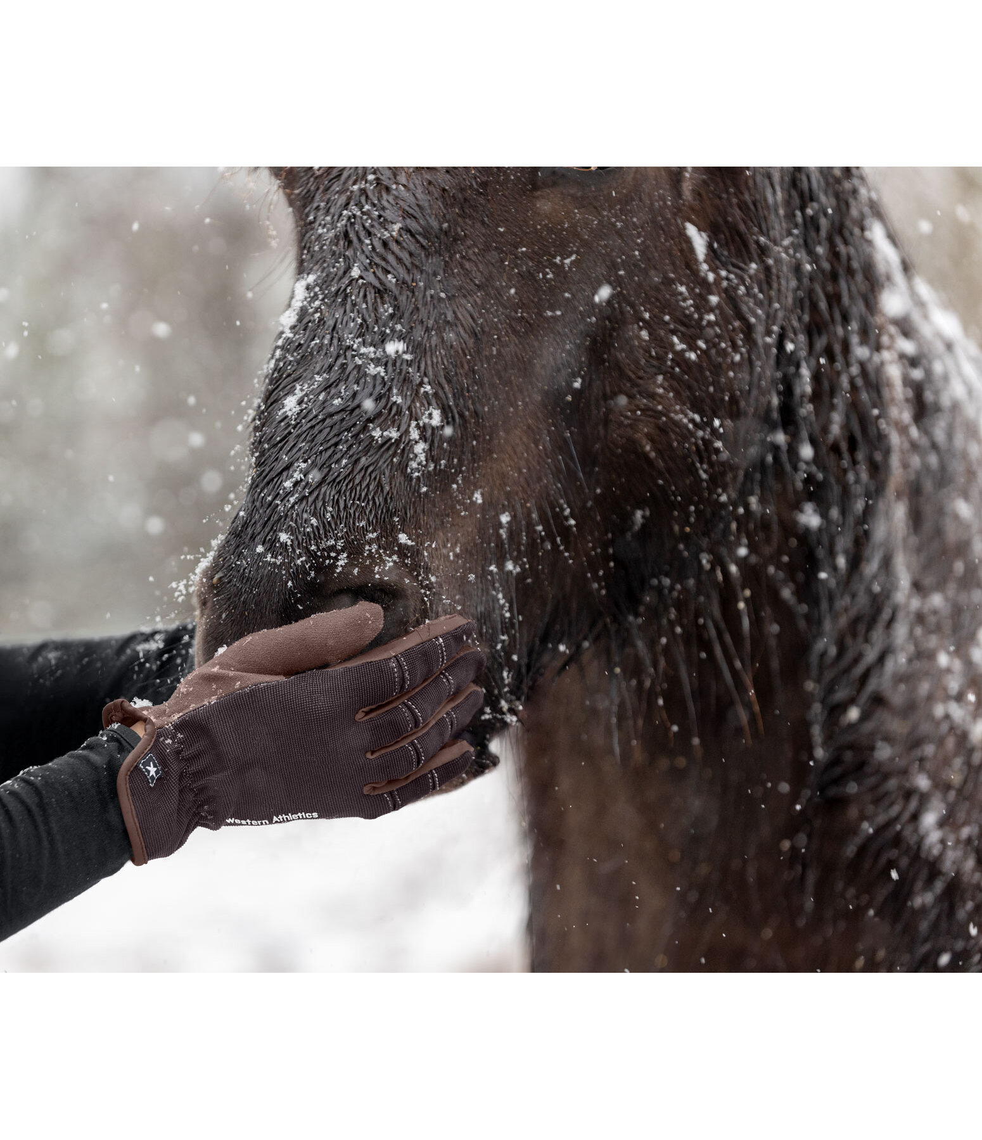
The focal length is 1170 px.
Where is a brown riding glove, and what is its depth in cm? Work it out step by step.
Location: (301, 729)
Endpoints: (116, 786), (483, 667)
Size in the image = √((483 − 116)² + (786 − 667)²) = 386 px
True size ≈ 22.0 cm
Distance = focal length × true size ÷ size in the image = 1170 × 22.0 ÷ 386 = 66.7 cm
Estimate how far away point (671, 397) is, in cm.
73.9
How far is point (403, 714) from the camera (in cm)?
67.2
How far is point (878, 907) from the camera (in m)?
0.771
